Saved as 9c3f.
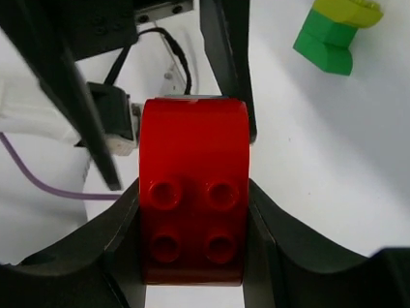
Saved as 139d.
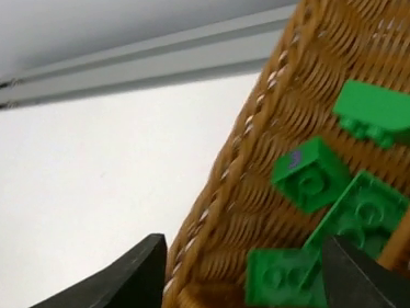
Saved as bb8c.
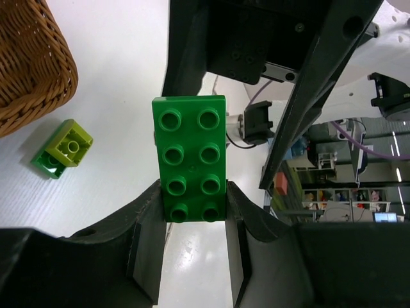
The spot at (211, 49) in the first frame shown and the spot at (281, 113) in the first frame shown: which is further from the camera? the spot at (281, 113) in the first frame shown
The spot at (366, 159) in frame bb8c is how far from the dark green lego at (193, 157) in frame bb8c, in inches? about 34.5 in
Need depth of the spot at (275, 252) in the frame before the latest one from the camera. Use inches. about 9.4 in
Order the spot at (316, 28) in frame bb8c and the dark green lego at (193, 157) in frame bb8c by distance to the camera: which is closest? the dark green lego at (193, 157) in frame bb8c
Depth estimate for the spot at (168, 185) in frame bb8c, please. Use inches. about 4.6 in
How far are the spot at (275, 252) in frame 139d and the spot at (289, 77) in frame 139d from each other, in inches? about 3.8 in
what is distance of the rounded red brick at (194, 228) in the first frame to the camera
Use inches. about 4.3 in
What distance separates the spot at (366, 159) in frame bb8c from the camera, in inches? about 32.0 in
